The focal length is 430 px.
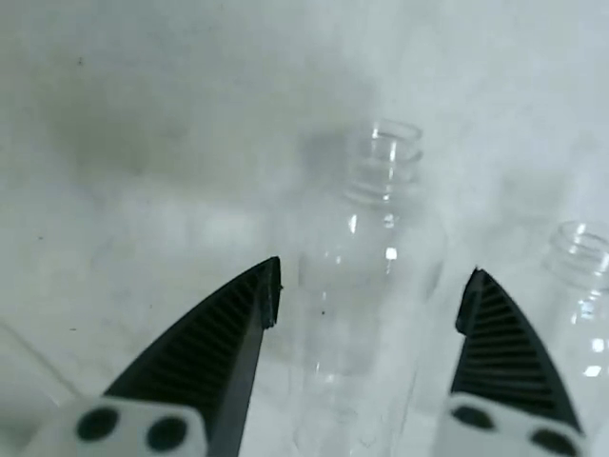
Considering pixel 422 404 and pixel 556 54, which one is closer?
pixel 556 54

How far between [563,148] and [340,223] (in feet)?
0.221

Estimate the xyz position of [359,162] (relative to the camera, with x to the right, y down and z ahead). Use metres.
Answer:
(0.014, -0.020, 0.128)

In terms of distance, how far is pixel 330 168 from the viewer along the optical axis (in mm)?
129

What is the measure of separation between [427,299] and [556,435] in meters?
0.078

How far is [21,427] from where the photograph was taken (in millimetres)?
202

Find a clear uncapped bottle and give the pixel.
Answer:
[366, 276]

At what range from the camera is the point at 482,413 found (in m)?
0.077

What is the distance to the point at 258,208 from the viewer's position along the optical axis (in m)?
0.137

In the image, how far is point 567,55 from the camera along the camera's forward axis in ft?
0.365

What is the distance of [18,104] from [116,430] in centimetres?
10.6

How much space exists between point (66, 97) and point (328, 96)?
0.251ft

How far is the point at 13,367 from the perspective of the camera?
18.3cm

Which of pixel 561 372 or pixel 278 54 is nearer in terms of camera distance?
pixel 278 54

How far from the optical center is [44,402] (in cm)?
19.2

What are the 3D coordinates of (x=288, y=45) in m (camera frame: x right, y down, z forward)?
(-0.006, -0.049, 0.115)

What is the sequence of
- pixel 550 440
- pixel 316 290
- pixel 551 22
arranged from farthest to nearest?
pixel 316 290 > pixel 551 22 > pixel 550 440

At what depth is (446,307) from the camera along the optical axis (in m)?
0.150
